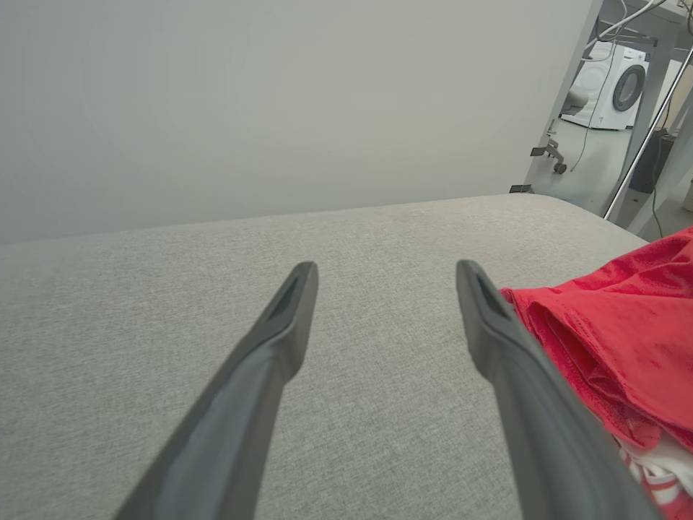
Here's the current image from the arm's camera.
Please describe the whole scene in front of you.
Your two grey gripper fingers reach over a light grey fabric surface with a plain pale panel behind it. Red and white cloth lies bunched at the right side. In the upper right background there is a white front-loading laundry machine, along with metal legs and some cables.

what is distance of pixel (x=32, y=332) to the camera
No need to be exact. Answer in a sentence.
The depth is 24 cm.

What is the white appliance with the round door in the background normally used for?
Washing or drying laundry

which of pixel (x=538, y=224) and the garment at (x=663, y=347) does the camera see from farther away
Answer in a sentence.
Pixel (x=538, y=224) lies farther out.

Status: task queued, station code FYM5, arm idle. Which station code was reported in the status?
FYM5

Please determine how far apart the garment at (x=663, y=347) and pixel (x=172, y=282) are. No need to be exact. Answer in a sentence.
That's roughly 38 cm.

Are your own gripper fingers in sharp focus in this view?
No, the gripper fingers look soft and blurry, especially toward the bottom of the image.

